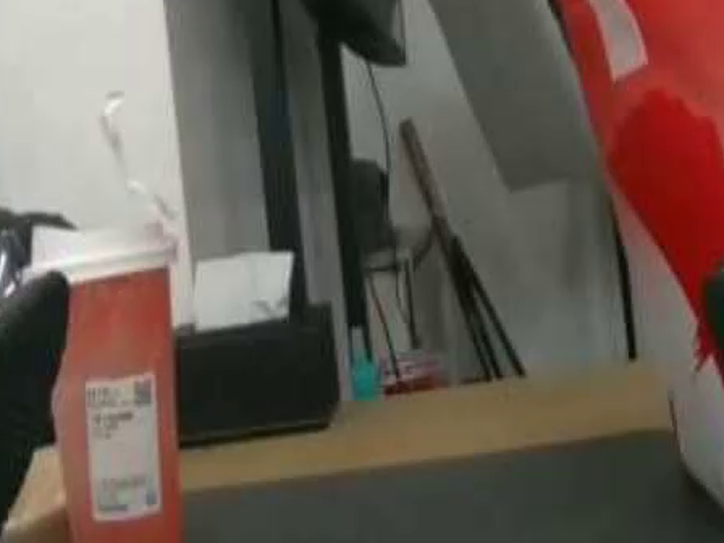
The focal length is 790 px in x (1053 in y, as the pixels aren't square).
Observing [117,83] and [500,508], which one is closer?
[500,508]

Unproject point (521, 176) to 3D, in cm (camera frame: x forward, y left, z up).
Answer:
(225.6, -45.0, 20.6)

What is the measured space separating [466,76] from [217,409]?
1468 millimetres

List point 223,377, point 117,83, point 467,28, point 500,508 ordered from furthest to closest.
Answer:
point 467,28 → point 117,83 → point 223,377 → point 500,508

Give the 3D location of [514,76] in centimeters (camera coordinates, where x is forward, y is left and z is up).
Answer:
(200.0, -38.6, 37.5)

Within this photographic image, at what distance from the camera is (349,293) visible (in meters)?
1.693

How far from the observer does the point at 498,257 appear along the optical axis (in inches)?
141.14

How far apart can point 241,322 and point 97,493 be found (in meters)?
0.500

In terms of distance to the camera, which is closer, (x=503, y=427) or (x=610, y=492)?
(x=610, y=492)

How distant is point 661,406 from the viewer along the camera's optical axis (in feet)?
2.557

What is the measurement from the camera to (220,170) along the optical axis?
112.1 centimetres

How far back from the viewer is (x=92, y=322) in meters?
0.422

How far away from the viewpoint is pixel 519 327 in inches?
141.54

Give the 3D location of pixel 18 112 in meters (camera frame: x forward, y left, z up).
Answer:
(1.024, 0.464, 0.162)

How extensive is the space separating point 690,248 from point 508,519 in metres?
0.231

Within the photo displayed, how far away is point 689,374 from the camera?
457mm

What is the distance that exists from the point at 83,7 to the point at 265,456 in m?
0.514

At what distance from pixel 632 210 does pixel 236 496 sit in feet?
1.361

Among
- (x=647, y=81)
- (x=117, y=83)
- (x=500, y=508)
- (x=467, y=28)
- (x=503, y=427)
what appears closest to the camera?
(x=647, y=81)

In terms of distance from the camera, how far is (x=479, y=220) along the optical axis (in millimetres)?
3569

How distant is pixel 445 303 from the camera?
3.472 meters

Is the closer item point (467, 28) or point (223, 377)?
point (223, 377)

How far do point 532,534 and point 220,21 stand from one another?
31.97 inches
